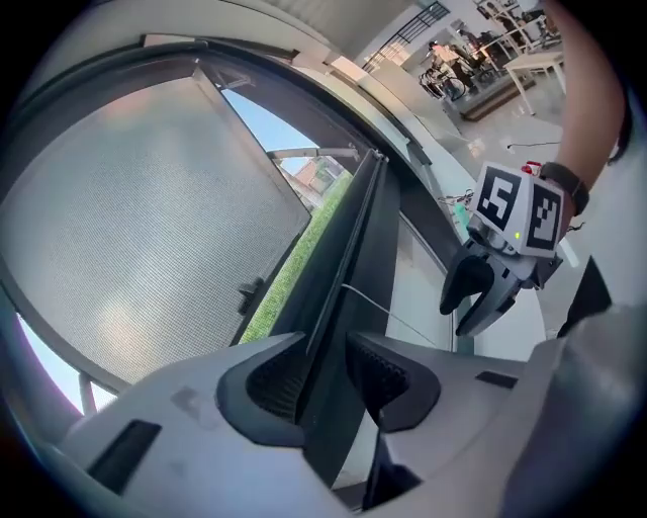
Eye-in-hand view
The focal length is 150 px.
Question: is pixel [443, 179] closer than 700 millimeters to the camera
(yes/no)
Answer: no

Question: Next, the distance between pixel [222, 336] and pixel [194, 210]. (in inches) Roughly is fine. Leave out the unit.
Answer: 14

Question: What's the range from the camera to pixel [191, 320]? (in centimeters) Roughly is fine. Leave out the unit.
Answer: 29

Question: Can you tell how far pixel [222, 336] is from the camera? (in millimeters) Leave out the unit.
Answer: 336

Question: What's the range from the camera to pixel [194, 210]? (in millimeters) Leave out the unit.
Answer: 320

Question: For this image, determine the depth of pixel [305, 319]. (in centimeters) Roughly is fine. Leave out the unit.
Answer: 11

